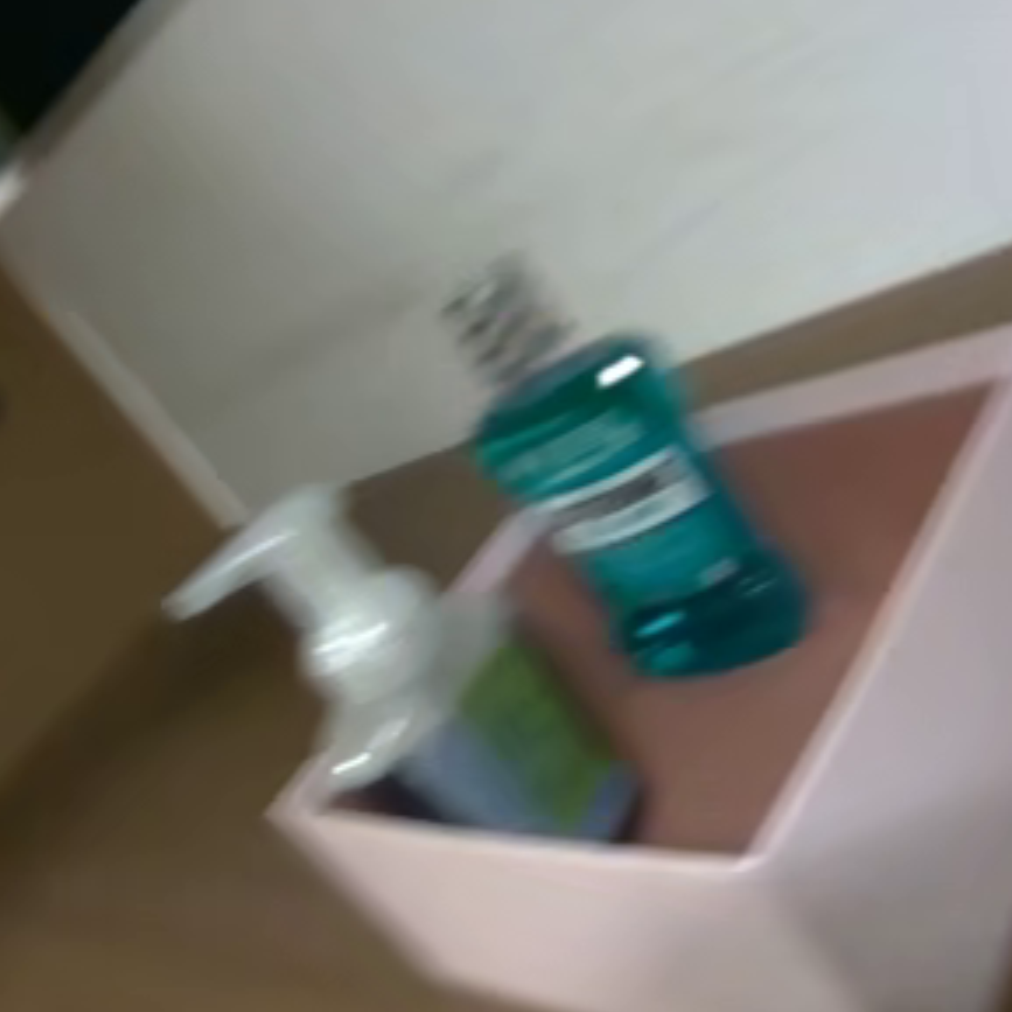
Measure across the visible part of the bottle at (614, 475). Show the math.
Physical span ≈ 17.1 cm
Endpoints: (483, 279), (739, 663)
Span in pixels = √((739 − 483)² + (663 − 279)²) = 462 px
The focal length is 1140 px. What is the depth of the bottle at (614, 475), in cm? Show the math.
Distance = focal length × physical span ÷ span in pixels = 1140 × 17.1 ÷ 462 = 42.2 cm
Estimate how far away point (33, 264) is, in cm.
105.1
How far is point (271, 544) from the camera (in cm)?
33.4
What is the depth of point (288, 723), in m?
0.66
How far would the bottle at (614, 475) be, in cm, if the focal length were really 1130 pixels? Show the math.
Distance = focal length × physical span ÷ span in pixels = 1130 × 17.1 ÷ 462 = 41.8 cm
